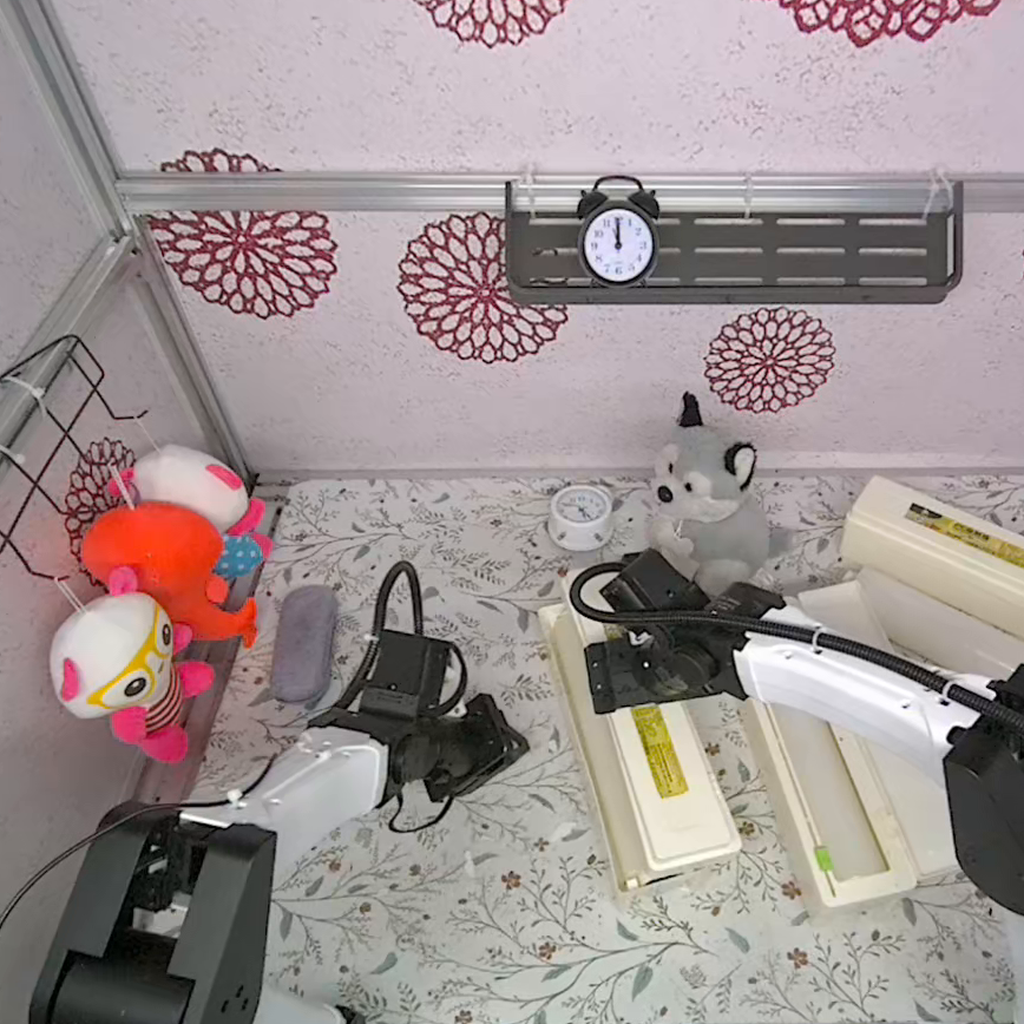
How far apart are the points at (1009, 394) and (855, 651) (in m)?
0.751
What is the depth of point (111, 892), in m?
0.456
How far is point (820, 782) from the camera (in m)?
0.869
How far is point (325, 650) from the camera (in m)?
1.025
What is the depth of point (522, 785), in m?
0.951
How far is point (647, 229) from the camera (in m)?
0.909
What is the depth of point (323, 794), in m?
0.575
